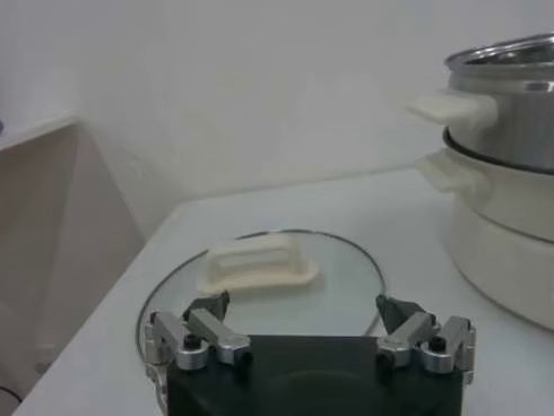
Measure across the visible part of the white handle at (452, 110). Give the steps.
Real size ≈ 7.7 cm
Opposite edges: (408, 104), (497, 117)
Size in the image = √((497 - 408)² + (117 - 104)²) = 90 px
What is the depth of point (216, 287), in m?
0.423
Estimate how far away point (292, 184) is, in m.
0.725
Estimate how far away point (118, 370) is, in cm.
37.1
